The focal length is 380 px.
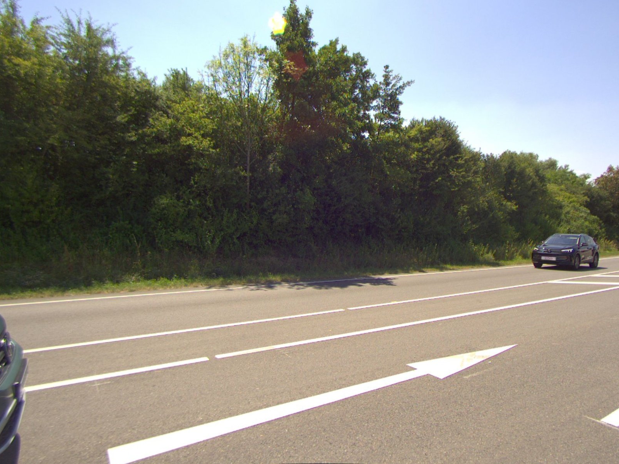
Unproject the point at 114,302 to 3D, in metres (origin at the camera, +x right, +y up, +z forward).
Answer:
(-3.79, -1.32, 7.56)

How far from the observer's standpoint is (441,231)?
21.6 metres

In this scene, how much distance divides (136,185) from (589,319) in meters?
12.9

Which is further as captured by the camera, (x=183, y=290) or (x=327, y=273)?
(x=327, y=273)

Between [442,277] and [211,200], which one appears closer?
[442,277]

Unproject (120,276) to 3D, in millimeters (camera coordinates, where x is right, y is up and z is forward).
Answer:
(-5345, -1209, 10975)

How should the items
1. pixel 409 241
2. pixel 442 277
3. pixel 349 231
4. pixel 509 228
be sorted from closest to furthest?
pixel 442 277 → pixel 349 231 → pixel 409 241 → pixel 509 228

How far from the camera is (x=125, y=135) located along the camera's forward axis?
12891 mm

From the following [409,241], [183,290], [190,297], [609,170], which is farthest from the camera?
[609,170]

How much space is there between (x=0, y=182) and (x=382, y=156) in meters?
16.9

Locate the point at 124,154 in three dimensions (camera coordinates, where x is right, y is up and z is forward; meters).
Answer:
(-6.24, 2.52, 13.14)

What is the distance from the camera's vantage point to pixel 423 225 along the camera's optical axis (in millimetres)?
20529

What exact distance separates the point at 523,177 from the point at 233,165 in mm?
26146

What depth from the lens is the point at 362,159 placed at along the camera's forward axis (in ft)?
64.5

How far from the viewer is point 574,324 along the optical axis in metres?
6.07

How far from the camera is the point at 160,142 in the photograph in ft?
44.1

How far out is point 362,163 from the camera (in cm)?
2064

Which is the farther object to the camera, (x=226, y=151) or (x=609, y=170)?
(x=609, y=170)

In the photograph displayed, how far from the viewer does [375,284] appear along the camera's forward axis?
414 inches

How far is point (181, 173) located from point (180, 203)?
2625mm

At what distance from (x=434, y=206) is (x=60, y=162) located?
17437 mm

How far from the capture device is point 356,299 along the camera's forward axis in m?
8.10

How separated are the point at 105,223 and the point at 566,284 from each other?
14742 mm
